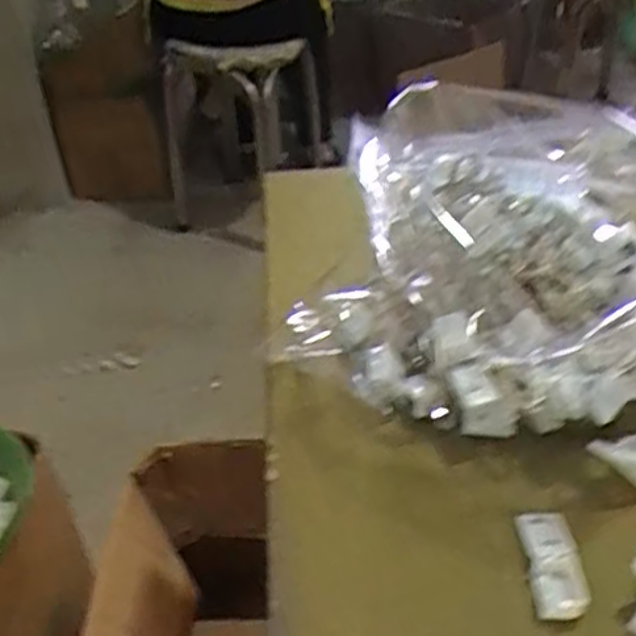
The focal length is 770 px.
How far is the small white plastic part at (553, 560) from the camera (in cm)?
36.0
